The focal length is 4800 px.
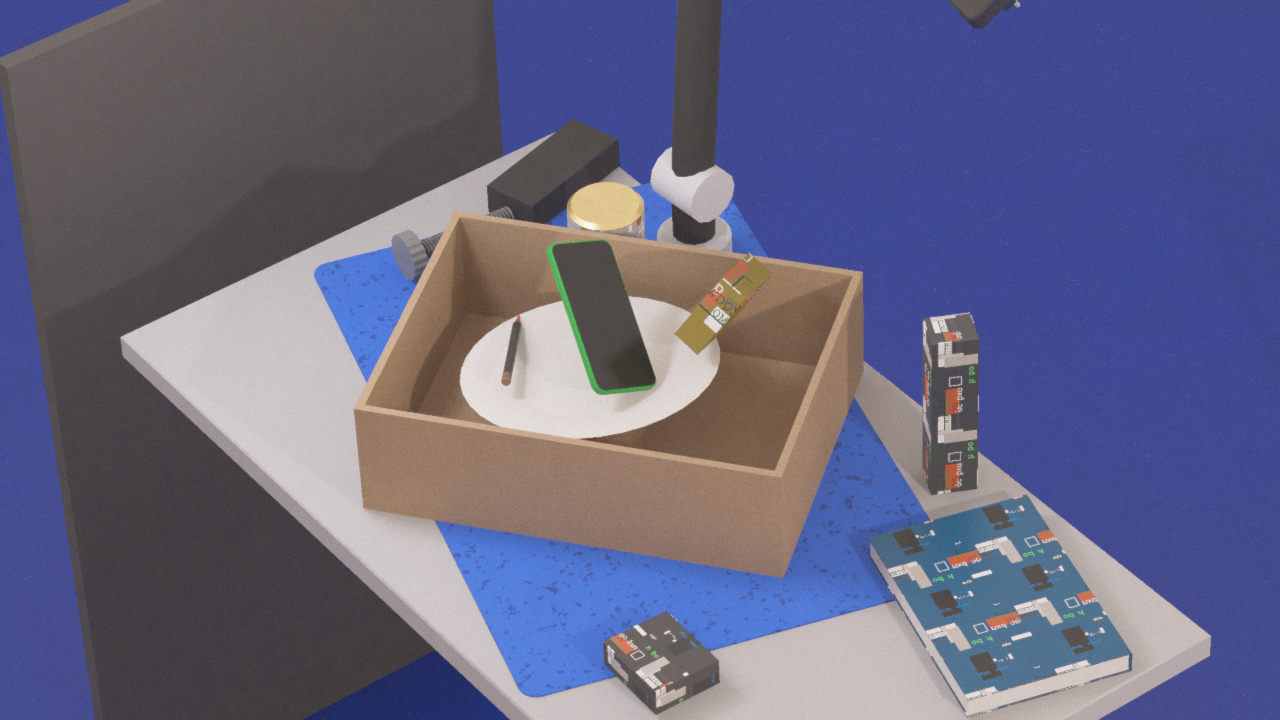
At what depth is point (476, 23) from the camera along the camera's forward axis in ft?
16.132

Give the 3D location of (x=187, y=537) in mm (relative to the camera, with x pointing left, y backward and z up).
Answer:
(475, -5043, -186)

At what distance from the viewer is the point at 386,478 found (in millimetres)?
4391

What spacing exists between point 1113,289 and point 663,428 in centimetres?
146.1

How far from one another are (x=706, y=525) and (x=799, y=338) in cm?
29.3

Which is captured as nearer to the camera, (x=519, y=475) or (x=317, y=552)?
(x=519, y=475)

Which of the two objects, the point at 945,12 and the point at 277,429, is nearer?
the point at 277,429

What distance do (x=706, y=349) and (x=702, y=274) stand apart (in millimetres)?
101

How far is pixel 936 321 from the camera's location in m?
4.321

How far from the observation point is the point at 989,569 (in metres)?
4.297

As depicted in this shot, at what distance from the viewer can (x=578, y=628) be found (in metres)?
4.288

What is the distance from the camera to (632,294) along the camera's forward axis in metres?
4.560

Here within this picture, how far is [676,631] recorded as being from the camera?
423.8cm

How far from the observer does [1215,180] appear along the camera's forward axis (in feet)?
19.666

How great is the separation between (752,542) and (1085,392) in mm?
1446

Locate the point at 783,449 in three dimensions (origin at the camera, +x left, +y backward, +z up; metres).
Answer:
(-0.128, -4.283, -0.080)

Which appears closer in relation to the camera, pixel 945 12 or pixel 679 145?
pixel 679 145
